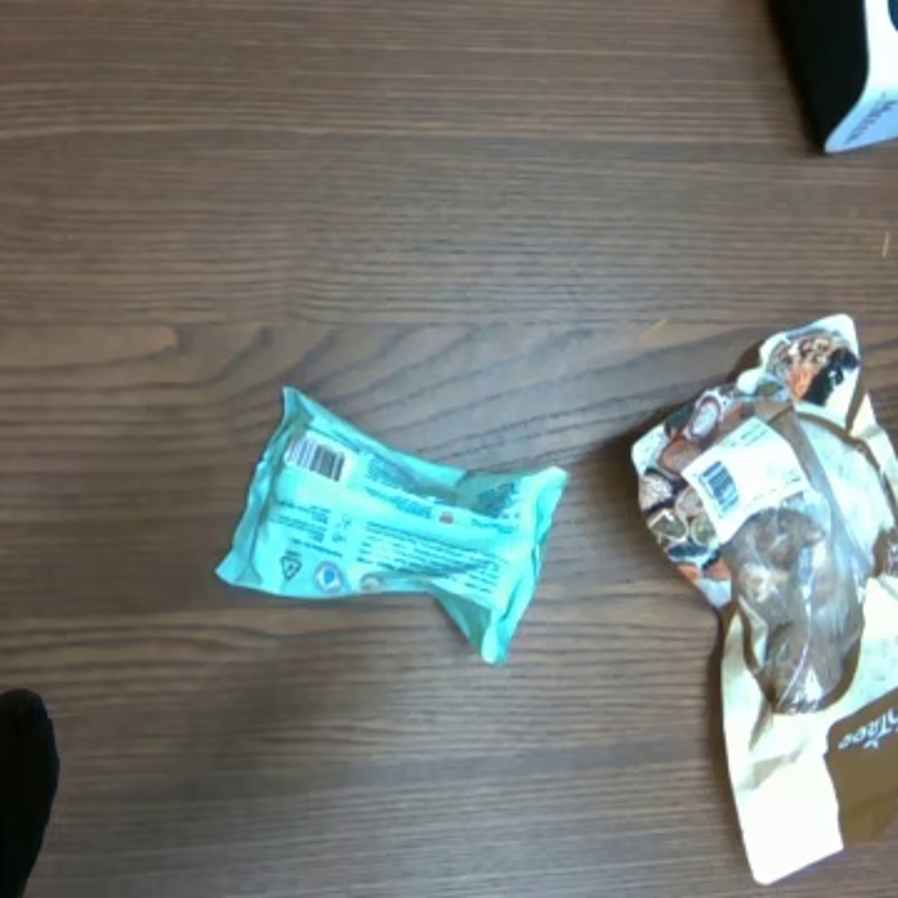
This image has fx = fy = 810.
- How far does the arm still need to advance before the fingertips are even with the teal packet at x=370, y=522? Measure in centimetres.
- about 21.1 cm
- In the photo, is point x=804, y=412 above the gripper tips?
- yes
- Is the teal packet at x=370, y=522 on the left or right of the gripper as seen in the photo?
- left
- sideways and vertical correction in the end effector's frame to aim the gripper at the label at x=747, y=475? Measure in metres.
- right by 0.118 m / down by 0.089 m
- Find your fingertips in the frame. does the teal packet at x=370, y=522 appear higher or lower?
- higher
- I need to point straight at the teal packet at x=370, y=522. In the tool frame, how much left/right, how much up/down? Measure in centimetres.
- left by 4.0 cm / down by 9.8 cm
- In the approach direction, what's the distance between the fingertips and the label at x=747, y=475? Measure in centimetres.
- about 23.6 cm
